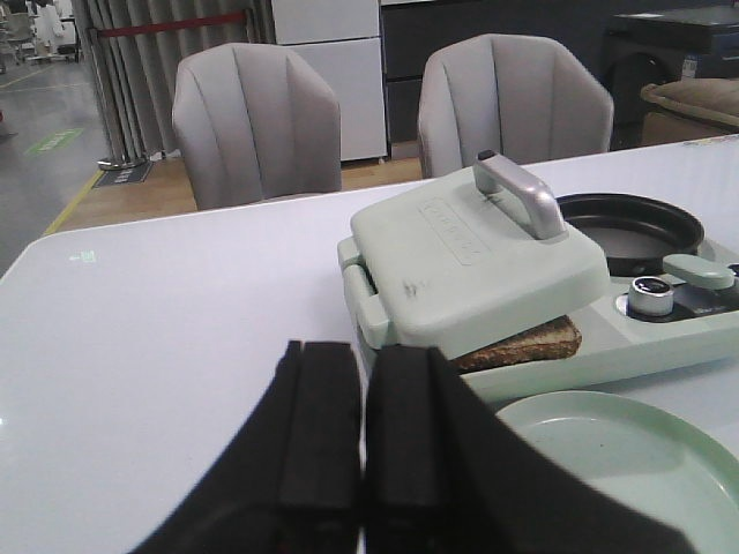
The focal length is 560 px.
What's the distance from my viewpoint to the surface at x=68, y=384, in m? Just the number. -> 0.541
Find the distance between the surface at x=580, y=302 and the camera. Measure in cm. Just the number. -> 40.8
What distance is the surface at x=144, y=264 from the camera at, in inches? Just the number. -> 29.9
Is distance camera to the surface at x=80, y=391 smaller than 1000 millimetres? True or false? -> true
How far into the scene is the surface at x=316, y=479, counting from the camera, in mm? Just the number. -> 74
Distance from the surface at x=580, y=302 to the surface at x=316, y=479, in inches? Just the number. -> 14.5
